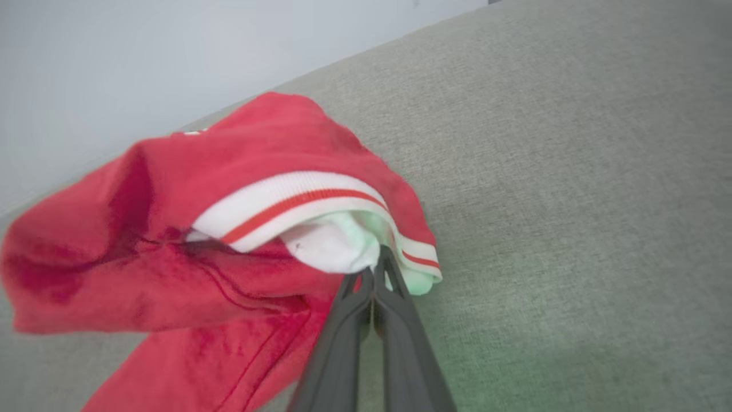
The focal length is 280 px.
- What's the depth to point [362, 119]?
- 226 millimetres
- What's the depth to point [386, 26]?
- 398 millimetres
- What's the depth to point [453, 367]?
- 127 millimetres
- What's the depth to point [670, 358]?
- 107 millimetres
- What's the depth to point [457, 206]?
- 164 millimetres
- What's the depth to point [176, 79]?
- 416 millimetres
